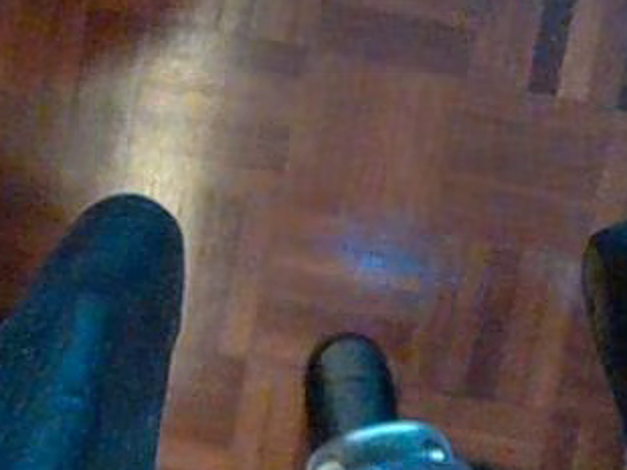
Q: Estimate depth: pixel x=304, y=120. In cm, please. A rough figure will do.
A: I'd say 65 cm.
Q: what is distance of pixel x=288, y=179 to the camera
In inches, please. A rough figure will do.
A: It's about 26 in away.
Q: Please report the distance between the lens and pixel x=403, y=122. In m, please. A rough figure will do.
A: Looks like 0.65 m.
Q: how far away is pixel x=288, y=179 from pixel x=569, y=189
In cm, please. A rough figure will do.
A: The distance is about 23 cm.
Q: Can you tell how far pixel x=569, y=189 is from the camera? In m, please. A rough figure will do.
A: Maybe 0.66 m.
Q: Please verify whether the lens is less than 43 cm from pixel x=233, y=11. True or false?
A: false
